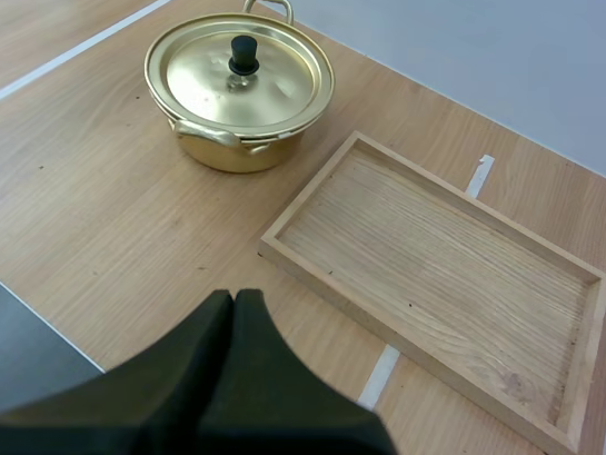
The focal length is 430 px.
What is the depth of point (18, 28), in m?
0.496
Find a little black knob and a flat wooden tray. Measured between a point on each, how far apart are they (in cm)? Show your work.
Little black knob: pixel (244, 53), depth ≈ 36.9 cm
Flat wooden tray: pixel (427, 256), depth ≈ 37.5 cm
Offset across the image ≈ 23.6 cm
Depth offset = 37.5 - 36.9 = 0.6 cm
Straight-line distance = √(offset across the image² + depth offset²) = √(23.6² + 0.6²) = 23.6 cm
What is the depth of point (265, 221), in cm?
38.5
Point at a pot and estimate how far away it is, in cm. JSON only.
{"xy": [239, 88], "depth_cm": 37.3}
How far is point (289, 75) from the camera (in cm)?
39.8
